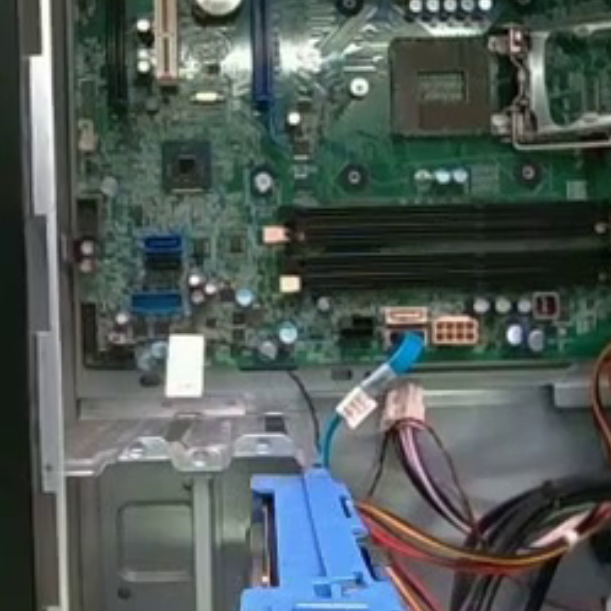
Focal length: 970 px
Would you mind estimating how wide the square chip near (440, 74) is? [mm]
41
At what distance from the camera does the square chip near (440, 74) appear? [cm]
41.6
